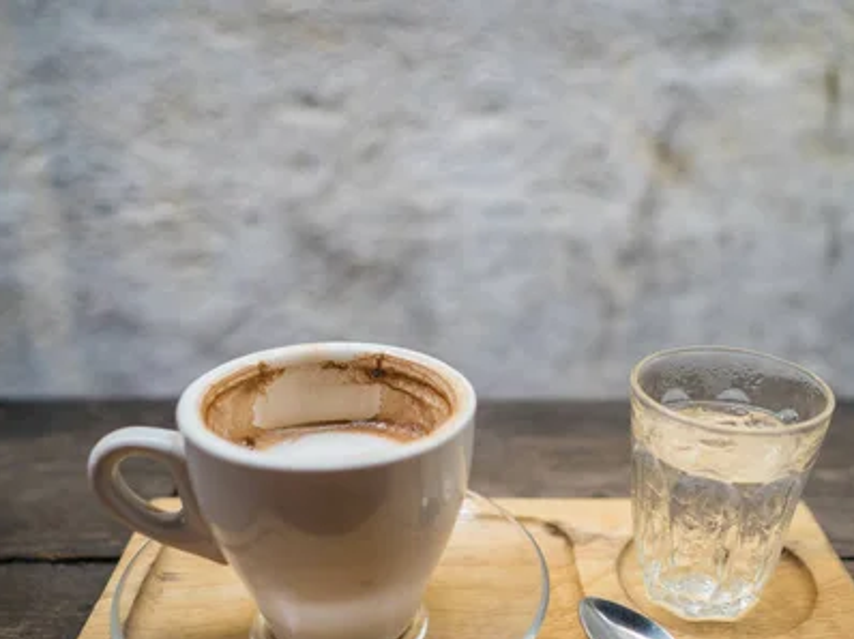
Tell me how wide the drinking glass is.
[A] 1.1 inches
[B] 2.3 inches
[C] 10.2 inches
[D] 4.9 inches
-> [B] 2.3 inches
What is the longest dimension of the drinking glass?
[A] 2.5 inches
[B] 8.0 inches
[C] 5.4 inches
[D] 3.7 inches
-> [D] 3.7 inches
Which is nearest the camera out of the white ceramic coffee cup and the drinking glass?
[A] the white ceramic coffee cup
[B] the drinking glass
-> [A] the white ceramic coffee cup
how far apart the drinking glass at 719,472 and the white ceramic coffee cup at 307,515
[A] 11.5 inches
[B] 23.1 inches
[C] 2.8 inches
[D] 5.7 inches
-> [D] 5.7 inches
